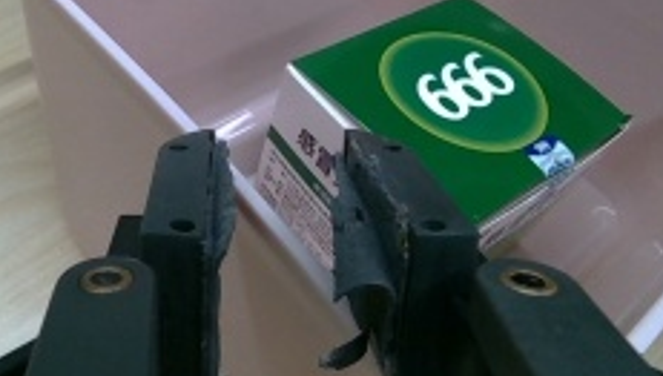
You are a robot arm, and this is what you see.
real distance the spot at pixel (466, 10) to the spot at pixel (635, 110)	9.1 centimeters.
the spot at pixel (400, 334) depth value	8.1 centimeters.
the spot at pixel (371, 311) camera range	8.3 centimeters.
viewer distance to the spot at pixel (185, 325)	7.5 centimeters.
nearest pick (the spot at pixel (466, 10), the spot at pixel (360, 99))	The spot at pixel (360, 99).
